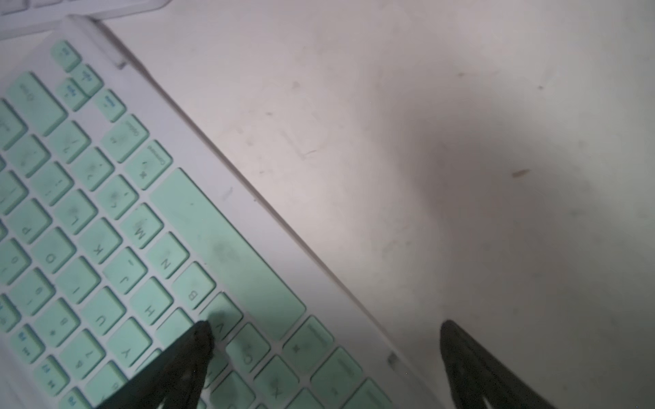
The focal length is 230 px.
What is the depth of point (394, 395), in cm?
9.0
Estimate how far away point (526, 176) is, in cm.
9.8
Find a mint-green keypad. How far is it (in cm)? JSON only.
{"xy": [101, 240], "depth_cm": 9.4}
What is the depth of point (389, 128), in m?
0.10
